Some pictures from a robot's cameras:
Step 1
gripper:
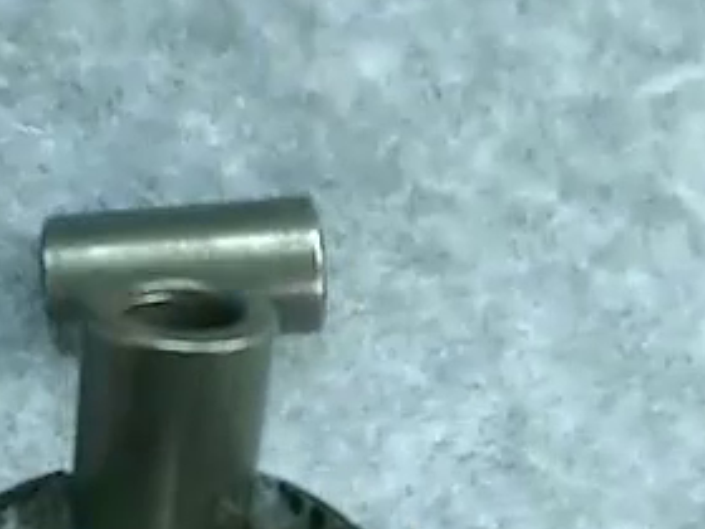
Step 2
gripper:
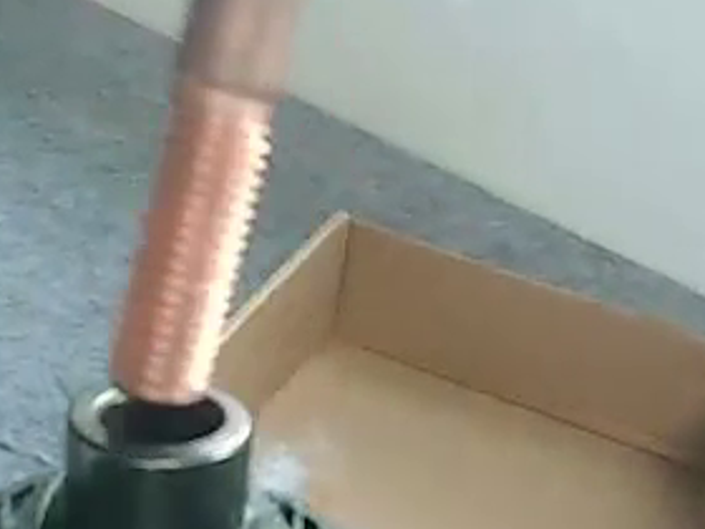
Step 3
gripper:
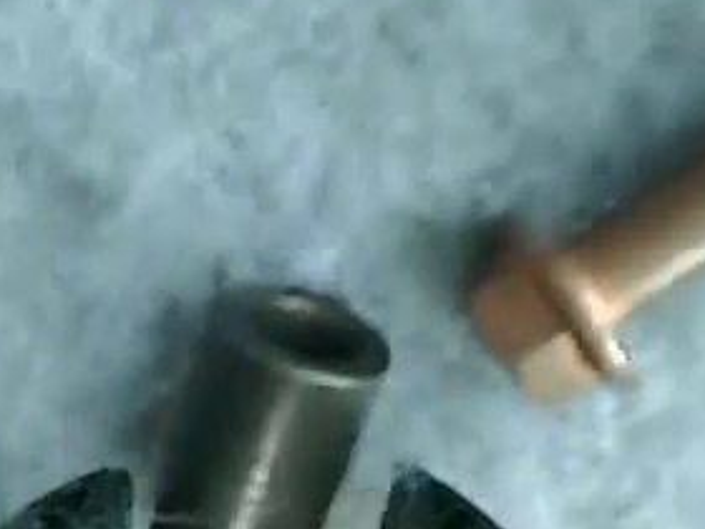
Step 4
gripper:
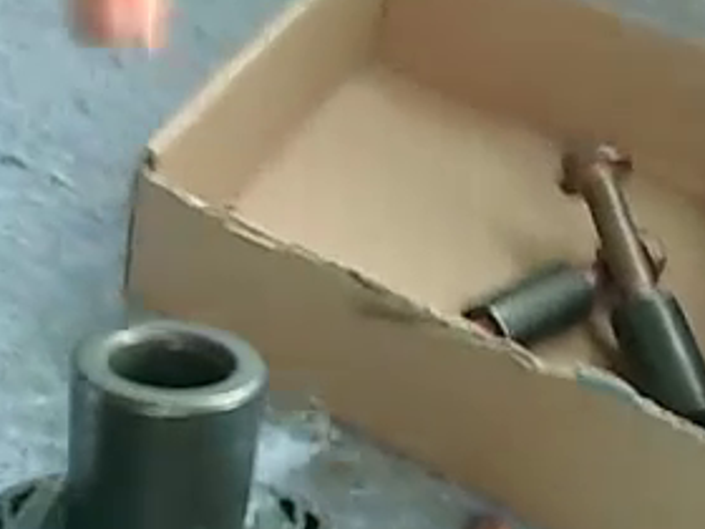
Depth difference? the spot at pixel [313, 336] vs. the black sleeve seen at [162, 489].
163 millimetres

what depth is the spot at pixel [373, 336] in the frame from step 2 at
415 millimetres

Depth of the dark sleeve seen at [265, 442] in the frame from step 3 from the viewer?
106 millimetres

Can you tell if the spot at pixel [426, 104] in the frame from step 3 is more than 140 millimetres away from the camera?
no

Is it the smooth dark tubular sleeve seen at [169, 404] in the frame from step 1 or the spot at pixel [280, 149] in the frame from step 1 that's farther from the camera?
the spot at pixel [280, 149] in the frame from step 1

